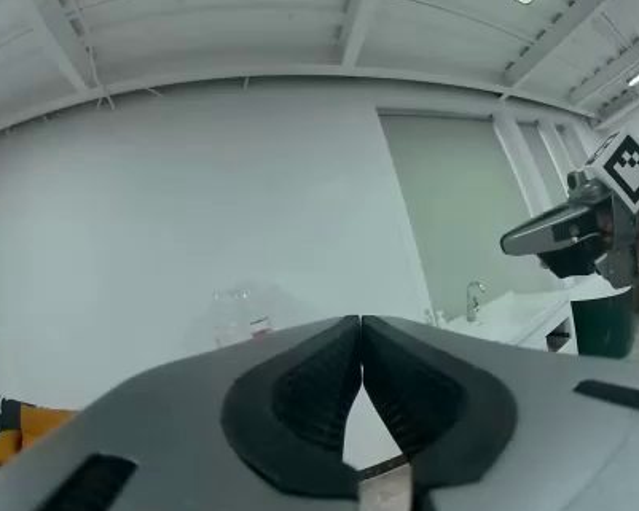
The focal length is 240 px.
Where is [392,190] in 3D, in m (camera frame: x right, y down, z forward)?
(0.454, -0.401, 1.409)

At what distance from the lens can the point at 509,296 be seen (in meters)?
1.422

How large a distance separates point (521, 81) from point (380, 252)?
7.363 ft

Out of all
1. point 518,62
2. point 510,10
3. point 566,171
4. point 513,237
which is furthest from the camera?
point 566,171

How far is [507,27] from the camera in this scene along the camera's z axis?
3.208ft

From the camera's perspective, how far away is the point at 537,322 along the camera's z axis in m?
0.912

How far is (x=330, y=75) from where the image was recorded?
1.475 meters

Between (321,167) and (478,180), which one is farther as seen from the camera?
(478,180)

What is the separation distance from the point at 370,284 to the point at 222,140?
1212 mm

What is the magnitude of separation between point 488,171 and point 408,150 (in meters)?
0.827

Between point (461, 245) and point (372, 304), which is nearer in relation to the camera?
point (372, 304)

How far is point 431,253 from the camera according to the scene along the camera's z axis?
1522mm

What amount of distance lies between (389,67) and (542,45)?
1545 millimetres

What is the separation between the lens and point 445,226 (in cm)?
156.2

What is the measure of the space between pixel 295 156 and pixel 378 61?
3.170ft

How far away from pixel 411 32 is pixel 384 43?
219mm

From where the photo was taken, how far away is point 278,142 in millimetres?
1363

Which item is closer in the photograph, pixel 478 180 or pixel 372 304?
pixel 372 304

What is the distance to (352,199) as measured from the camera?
137.2cm

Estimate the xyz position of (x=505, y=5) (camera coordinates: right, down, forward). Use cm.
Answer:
(129.4, -175.0, 79.0)

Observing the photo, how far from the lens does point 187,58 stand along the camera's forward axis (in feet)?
3.764

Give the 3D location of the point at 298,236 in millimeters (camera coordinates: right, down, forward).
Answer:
(-113, -101, 1313)

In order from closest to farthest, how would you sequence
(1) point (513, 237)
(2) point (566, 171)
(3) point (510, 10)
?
1. (1) point (513, 237)
2. (3) point (510, 10)
3. (2) point (566, 171)
